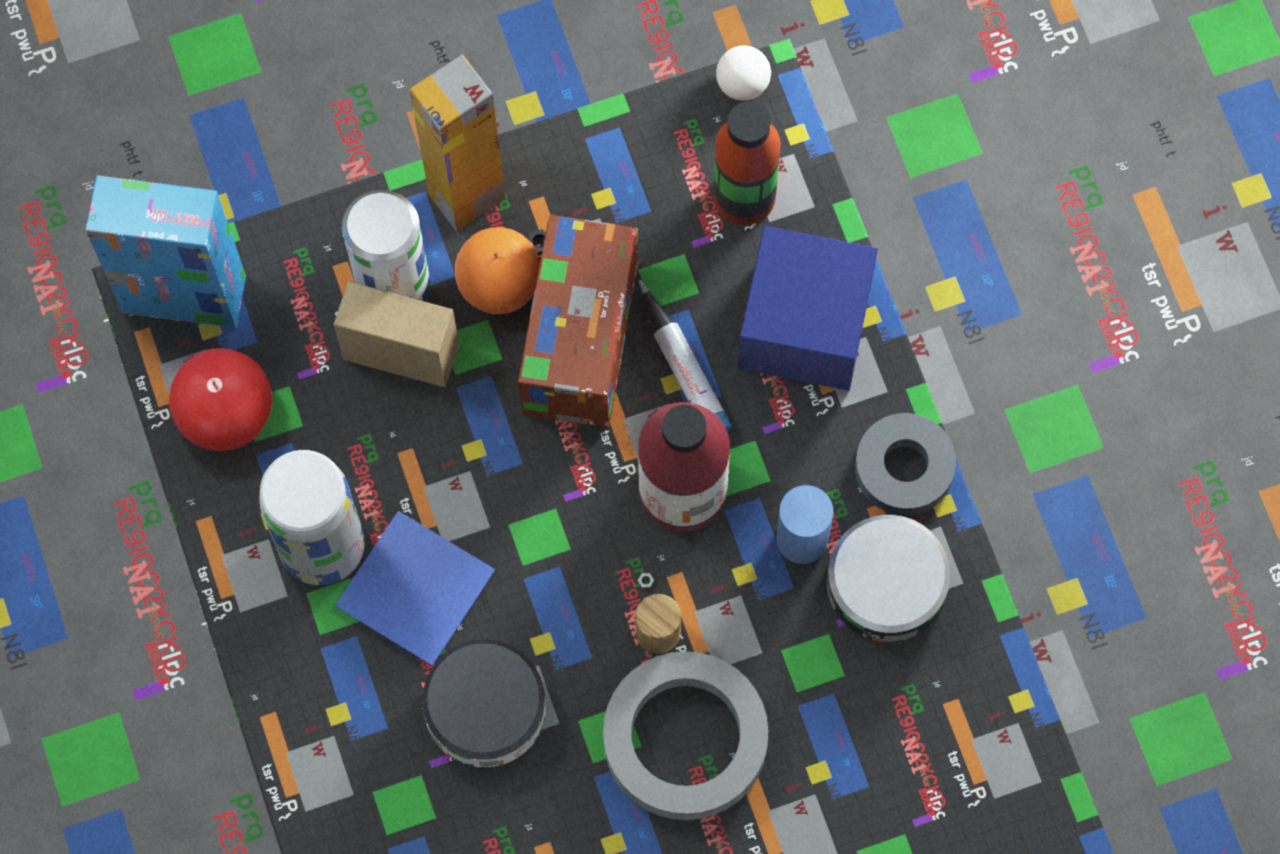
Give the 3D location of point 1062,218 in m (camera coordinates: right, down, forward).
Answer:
(0.417, -0.206, 3.363)

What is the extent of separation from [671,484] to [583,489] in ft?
0.421

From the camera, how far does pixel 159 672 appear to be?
10.601 feet

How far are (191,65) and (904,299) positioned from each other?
752 mm

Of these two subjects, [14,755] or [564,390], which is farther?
[14,755]

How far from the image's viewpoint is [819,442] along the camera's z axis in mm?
2442

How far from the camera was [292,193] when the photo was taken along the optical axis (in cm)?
337.6

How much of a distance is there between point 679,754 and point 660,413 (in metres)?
0.242

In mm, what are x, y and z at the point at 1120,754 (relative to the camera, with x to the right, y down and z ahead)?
(452, 308, 3201)

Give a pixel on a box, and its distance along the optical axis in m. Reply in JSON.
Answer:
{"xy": [396, 334], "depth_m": 2.386}

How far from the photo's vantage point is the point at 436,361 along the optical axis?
94.55 inches

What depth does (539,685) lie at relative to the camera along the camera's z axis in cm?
235.6

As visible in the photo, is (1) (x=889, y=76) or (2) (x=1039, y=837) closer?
(2) (x=1039, y=837)

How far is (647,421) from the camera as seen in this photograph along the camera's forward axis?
233.5 centimetres

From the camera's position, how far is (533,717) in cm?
234.7

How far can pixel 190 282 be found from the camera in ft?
7.827

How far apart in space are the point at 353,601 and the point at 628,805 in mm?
243
